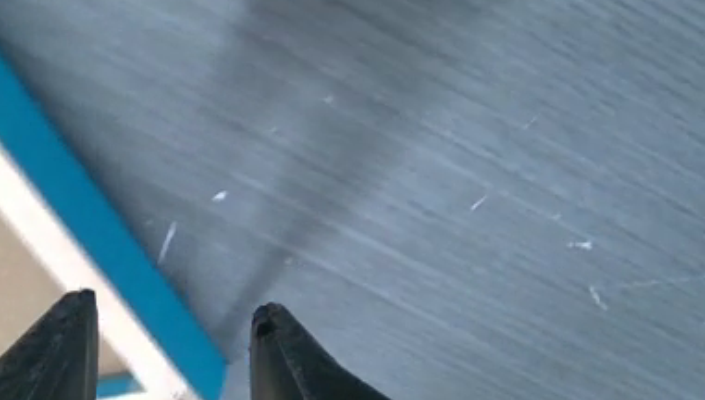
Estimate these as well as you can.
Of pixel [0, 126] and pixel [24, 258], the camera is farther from pixel [24, 258].
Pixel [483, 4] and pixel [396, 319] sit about 9 centimetres from each other.
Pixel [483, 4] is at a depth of 16 centimetres.
